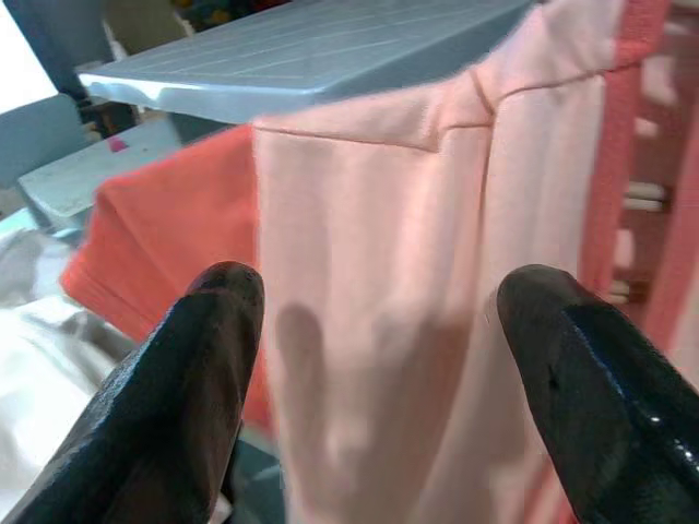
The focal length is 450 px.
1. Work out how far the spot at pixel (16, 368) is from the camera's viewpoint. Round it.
About 23 cm
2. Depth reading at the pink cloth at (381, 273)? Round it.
About 13 cm
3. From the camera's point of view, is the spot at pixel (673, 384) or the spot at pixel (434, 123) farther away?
The spot at pixel (434, 123)
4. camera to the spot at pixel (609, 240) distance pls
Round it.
About 11 cm
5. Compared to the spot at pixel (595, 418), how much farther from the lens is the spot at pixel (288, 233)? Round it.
About 8 cm
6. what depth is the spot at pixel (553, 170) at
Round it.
About 11 cm
